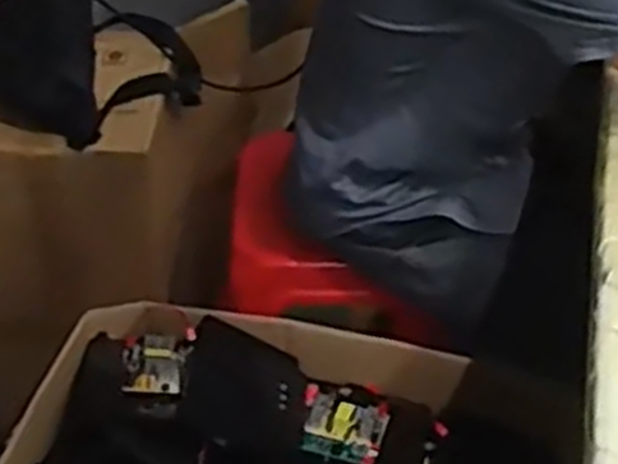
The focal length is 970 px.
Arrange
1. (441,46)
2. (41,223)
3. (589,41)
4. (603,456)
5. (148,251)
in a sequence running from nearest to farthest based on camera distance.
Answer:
(603,456), (589,41), (441,46), (41,223), (148,251)

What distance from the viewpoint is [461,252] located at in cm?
110.8

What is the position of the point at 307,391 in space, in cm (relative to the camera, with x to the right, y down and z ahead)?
(-0.2, 18.2, 112.7)

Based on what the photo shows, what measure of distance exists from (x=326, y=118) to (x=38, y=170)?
1.106ft

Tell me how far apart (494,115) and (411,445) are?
383mm

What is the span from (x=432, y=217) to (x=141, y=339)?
0.36 metres

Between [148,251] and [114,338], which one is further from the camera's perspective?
[148,251]

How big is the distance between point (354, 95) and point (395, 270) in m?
0.24

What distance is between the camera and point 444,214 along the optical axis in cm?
105.4

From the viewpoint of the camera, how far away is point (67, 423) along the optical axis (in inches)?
42.48

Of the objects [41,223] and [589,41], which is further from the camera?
[41,223]

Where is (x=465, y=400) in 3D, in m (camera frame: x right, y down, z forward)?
(0.177, 0.191, 1.109)

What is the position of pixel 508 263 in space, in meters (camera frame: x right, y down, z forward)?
(0.229, 0.037, 1.110)

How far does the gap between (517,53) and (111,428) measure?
58.2 centimetres

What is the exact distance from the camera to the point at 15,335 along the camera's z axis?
1263mm

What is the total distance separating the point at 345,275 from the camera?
1.23 m

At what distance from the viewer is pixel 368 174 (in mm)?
1043

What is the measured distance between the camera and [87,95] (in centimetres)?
111.4

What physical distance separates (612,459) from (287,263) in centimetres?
65.8

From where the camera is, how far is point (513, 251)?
1109mm

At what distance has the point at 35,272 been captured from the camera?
122.4 cm

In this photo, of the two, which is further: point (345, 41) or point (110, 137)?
point (110, 137)

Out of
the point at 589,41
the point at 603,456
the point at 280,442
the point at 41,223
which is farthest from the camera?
the point at 41,223
